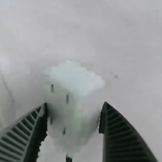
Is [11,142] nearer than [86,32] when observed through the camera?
Yes

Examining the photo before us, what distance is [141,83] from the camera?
0.134m

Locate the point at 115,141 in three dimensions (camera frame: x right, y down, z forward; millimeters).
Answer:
(16, 28, 97)

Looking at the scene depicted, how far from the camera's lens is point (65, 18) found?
0.107 meters

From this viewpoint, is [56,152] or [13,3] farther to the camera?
[56,152]

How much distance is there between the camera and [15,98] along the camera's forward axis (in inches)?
5.03

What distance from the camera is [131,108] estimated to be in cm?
14.3

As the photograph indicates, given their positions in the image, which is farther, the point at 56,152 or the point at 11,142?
the point at 56,152

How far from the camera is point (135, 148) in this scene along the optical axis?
0.301 feet

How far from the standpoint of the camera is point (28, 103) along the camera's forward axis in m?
0.131

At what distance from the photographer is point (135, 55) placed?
4.86 inches

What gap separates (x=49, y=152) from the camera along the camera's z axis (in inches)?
6.10

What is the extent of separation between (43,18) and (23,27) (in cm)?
1.2

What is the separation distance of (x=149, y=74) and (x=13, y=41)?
0.277ft

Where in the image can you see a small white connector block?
[72, 80]

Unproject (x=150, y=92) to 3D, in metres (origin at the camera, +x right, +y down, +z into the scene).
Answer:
(0.045, 0.007, 0.138)

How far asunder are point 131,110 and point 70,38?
0.067m
